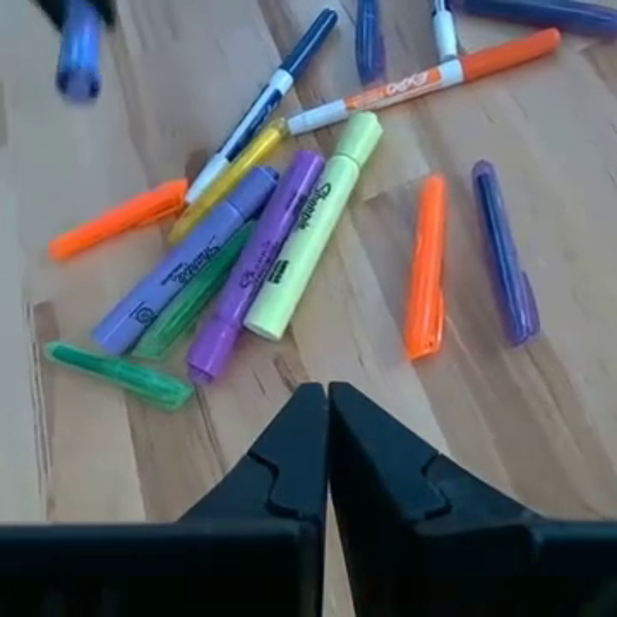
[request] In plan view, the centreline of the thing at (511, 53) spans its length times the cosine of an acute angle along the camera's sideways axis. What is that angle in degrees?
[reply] 10°
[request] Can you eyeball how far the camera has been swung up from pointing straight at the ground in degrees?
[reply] 25°
